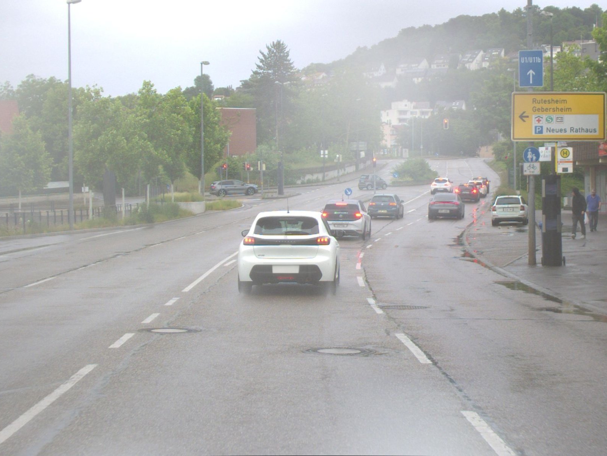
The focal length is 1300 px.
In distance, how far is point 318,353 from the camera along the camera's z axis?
13515mm

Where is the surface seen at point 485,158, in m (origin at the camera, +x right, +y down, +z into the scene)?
(4.51, -1.71, 32.16)

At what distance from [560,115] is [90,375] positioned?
2193 centimetres

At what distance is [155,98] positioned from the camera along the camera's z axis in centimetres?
6982

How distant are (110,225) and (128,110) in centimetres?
592

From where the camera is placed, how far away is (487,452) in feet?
27.0

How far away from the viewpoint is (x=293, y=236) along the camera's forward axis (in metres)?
21.5

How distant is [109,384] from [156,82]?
60.1 meters

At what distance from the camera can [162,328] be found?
644 inches

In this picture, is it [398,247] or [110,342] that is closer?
[110,342]

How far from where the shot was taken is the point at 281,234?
851 inches

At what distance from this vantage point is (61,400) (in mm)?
10366

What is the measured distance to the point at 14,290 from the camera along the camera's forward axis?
24196mm

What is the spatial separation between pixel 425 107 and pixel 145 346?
755 inches

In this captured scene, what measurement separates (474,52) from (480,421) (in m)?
23.5

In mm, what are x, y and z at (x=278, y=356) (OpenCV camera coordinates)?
(-258, 1306, 13339)

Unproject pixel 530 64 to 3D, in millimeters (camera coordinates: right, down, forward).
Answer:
(5573, -3997, 31942)

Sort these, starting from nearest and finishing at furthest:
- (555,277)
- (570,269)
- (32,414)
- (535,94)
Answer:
(32,414)
(555,277)
(570,269)
(535,94)

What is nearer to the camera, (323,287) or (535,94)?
(323,287)

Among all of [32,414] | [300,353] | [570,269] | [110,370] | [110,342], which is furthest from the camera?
[570,269]

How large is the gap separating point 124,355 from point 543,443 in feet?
19.3

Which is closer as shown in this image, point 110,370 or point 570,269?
point 110,370

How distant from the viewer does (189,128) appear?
2978 inches
